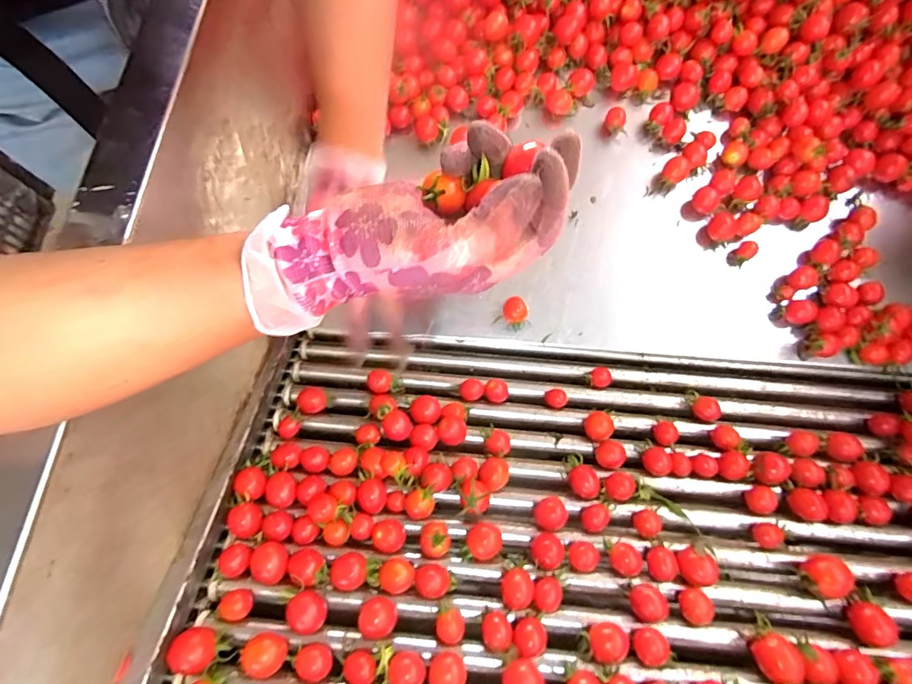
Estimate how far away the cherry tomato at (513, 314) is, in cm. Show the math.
Edges: (515, 295), (515, 330)
Actual size: about 3.8 cm
Size in pixels = 330 - 295 = 35 px
Focal length: about 470 px
Distance = focal length * actual size / size in pixels = 470 * 3.8 / 35 = 51.0 cm
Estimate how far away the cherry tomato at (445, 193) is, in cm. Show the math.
Edges: (421, 193), (466, 193)
Actual size: about 2.5 cm
Size in pixels = 466 - 421 = 45 px
Distance = focal length * actual size / size in pixels = 470 * 2.5 / 45 = 26.1 cm
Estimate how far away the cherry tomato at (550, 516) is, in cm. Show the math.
Edges: (532, 513), (568, 513)
Actual size: about 3.3 cm
Size in pixels = 568 - 532 = 36 px
Distance = focal length * actual size / size in pixels = 470 * 3.3 / 36 = 43.1 cm
